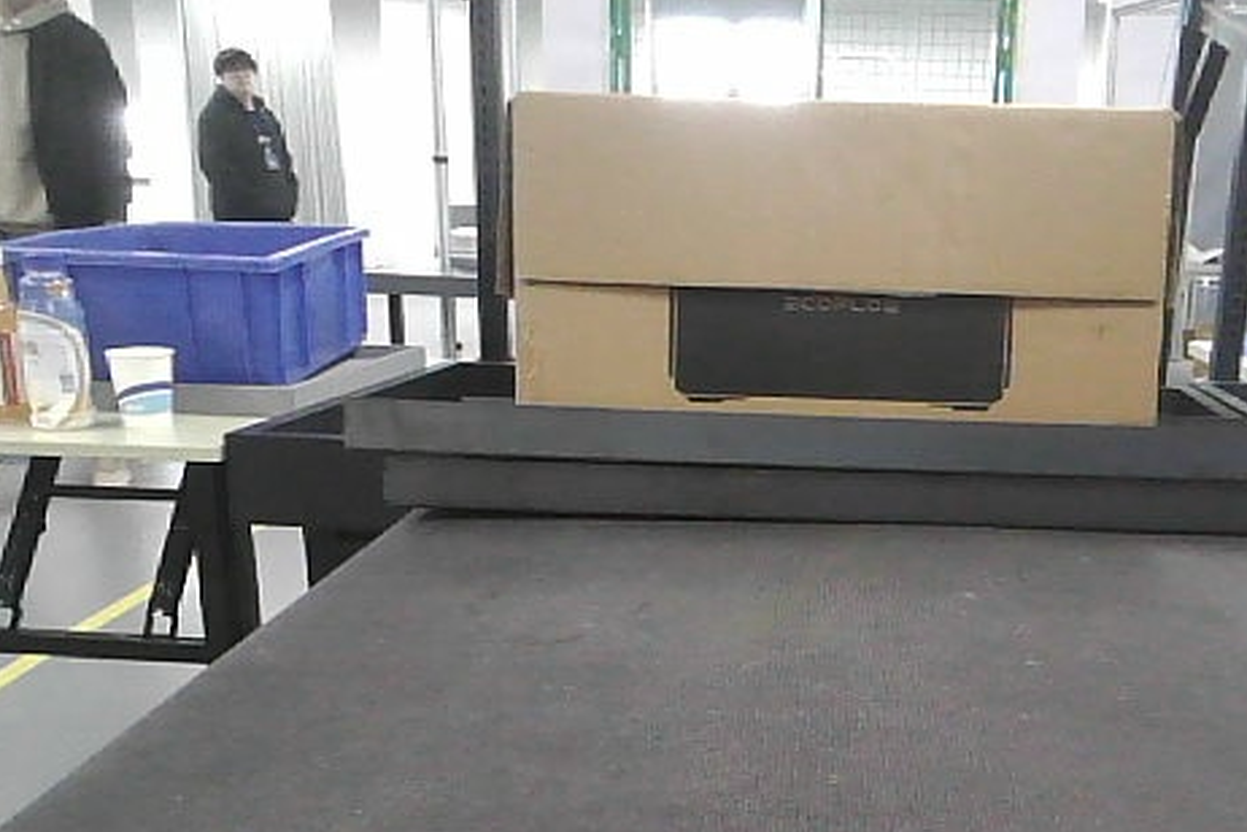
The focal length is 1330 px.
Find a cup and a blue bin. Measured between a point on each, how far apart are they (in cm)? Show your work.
Cup: pixel (141, 382), depth ≈ 142.2 cm
Blue bin: pixel (182, 295), depth ≈ 146.4 cm
Offset in the image plane ≈ 10.3 cm
Depth offset = 146.4 − 142.2 = 4.2 cm
Straight-line distance = √(offset in the image plane² + depth offset²) = √(10.3² + 4.2²) = 11.1 cm
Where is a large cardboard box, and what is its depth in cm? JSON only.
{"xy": [843, 252], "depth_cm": 91.8}
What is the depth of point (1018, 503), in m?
0.945
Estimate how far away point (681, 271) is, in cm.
92.0
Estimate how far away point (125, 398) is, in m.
1.416
